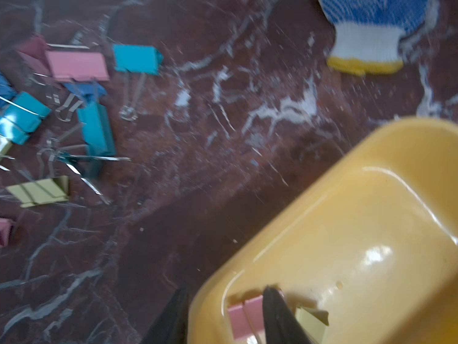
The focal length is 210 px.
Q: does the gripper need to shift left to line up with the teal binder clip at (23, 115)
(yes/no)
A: Yes
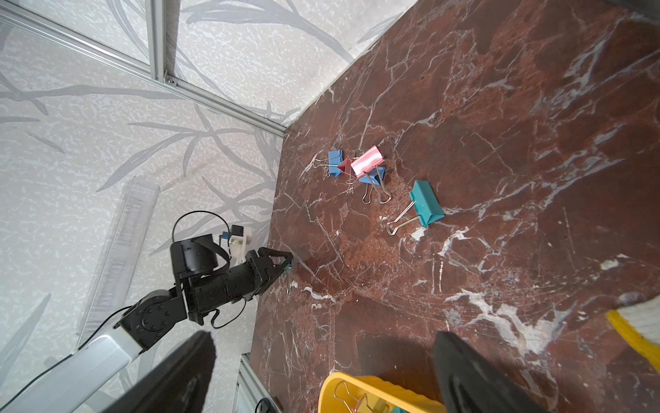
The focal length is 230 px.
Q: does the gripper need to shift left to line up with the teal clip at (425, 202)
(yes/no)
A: No
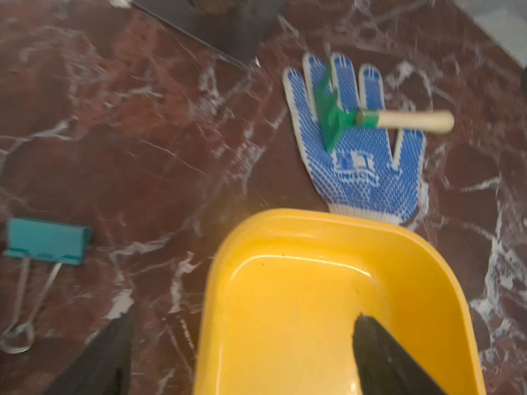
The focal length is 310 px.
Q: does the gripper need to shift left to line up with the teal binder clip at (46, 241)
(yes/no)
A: Yes
